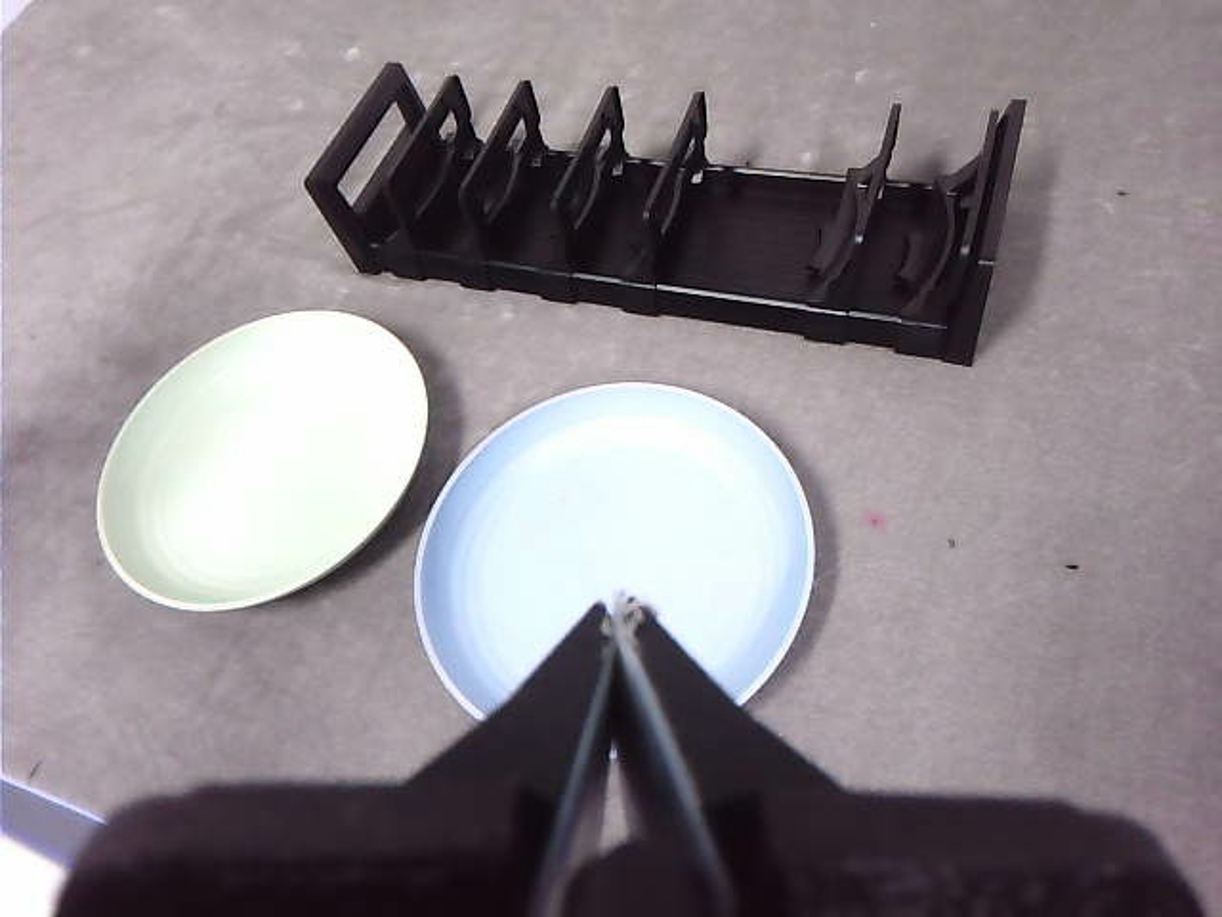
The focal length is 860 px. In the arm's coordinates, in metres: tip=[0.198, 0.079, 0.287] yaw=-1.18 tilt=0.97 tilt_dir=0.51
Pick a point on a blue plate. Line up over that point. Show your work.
Blue plate: pixel (625, 488)
Where the gripper would land: (730, 884)
Gap right in the picture ≈ -0.045 m
Gap up in the picture ≈ 0.194 m
Picture right, in the arm's axes = (cos(yaw), sin(yaw)) = (cos(-1.18), sin(-1.18)) = (0.381, -0.925)
Picture up, in the arm's axes = (-sin(yaw), cos(yaw)) = (0.925, 0.381)
Move = gap right · picture right + gap up · picture up = -0.045 · (0.381, -0.925) + 0.194 · (0.925, 0.381) = (0.162, 0.116) m
Target = tip + move = (0.198, 0.079) + (0.162, 0.116) = (0.360, 0.195) m
Length of the move = √(0.162² + 0.116²) = 0.199 m
Lined up to begin with (within 0.02 m)? 0.199 ≥ 0.02, so no
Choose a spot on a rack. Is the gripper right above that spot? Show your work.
Rack: pixel (860, 256)
Where the gripper would land: (730, 884)
Gap right in the picture ≈ 0.096 m
Gap up in the picture ≈ 0.326 m
Picture right, in the arm's axes = (cos(yaw), sin(yaw)) = (cos(-1.18), sin(-1.18)) = (0.381, -0.925)
Picture up, in the arm's axes = (-sin(yaw), cos(yaw)) = (0.925, 0.381)
Move = gap right · picture right + gap up · picture up = 0.096 · (0.381, -0.925) + 0.326 · (0.925, 0.381) = (0.338, 0.035) m
Target = tip + move = (0.198, 0.079) + (0.338, 0.035) = (0.536, 0.114) m
Length of the move = √(0.338² + 0.035²) = 0.340 m
Lined up (within 0.02 m)? 0.340 ≥ 0.02, so no
